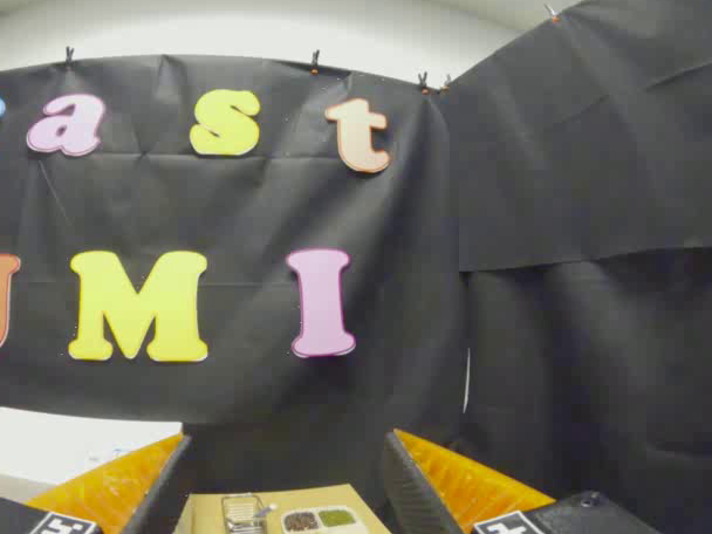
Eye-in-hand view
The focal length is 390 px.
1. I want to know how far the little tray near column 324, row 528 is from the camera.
56.4cm.
